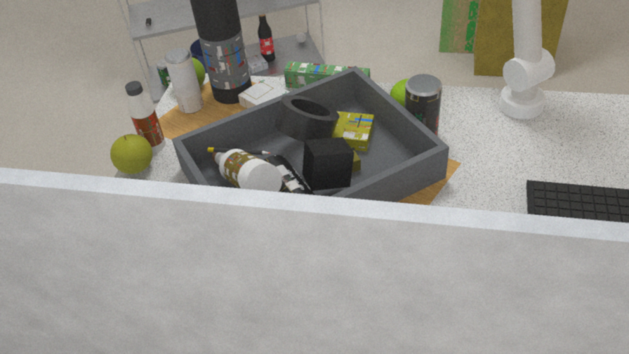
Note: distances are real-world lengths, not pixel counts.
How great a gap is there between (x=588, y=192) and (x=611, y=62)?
66.35 inches

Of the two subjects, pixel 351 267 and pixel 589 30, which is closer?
pixel 351 267

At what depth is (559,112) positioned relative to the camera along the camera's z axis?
3.831 feet

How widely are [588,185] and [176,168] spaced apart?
74.6 centimetres

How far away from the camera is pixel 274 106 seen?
3.755 ft

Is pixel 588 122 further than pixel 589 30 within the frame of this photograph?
No

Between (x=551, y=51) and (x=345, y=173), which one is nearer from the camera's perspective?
(x=345, y=173)

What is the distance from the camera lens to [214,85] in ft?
4.092

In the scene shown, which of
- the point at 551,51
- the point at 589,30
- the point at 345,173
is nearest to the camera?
the point at 345,173

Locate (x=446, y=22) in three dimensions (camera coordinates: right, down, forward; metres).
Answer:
(0.548, -0.642, 2.456)

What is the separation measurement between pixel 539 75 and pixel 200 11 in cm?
64.8

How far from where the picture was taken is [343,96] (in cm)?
122.2

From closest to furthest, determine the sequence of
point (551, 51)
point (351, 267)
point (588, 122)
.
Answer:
1. point (351, 267)
2. point (588, 122)
3. point (551, 51)

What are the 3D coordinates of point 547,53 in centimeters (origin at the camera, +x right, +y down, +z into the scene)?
(43.8, -23.2, 110.7)

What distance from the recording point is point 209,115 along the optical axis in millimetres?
1248

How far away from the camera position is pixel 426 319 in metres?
0.587

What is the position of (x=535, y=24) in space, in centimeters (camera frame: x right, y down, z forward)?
(39.7, -27.4, 105.7)

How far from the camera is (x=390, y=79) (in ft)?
8.046

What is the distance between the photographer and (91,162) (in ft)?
7.294

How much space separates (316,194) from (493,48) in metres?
1.540

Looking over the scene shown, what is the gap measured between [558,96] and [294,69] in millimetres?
548

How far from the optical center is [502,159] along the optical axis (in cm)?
108.6

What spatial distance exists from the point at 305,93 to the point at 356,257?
0.674 metres
